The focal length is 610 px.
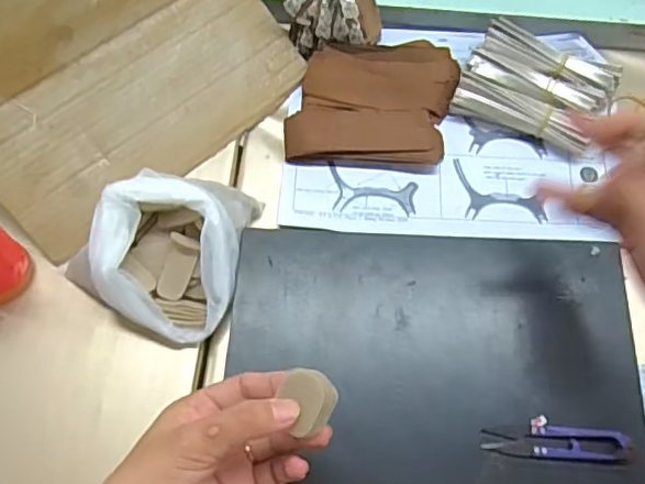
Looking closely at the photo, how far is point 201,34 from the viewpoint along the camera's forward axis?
0.541m

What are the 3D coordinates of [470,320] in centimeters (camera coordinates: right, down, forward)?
(11.1, 5.9, 45.6)

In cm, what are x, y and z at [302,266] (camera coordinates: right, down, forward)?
(-1.5, 1.9, 47.7)

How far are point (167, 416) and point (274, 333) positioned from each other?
5.07 inches

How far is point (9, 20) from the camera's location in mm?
475

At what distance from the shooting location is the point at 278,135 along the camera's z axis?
0.552 metres

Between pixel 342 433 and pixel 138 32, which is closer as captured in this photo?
pixel 342 433

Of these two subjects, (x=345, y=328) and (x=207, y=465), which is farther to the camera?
(x=345, y=328)

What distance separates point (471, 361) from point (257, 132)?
0.896 ft

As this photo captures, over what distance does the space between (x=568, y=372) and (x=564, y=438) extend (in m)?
0.048

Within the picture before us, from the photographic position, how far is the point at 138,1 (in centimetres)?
51.8

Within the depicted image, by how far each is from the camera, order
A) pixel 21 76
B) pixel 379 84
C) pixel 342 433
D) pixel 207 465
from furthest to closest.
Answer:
pixel 379 84, pixel 21 76, pixel 342 433, pixel 207 465

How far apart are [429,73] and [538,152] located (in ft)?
0.396

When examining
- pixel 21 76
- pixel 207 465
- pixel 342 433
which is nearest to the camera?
pixel 207 465

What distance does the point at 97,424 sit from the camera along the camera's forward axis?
451mm

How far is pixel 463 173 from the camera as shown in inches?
20.90

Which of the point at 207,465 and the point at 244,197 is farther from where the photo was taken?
the point at 244,197

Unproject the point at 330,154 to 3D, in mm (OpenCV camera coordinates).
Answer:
(7, -77, 539)

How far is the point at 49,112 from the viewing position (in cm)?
50.0

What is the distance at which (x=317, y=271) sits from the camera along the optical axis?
1.557 feet

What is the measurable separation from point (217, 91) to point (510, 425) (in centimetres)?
36.4

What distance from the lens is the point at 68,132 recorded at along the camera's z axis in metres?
0.503

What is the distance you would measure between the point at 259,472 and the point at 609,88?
1.429 ft
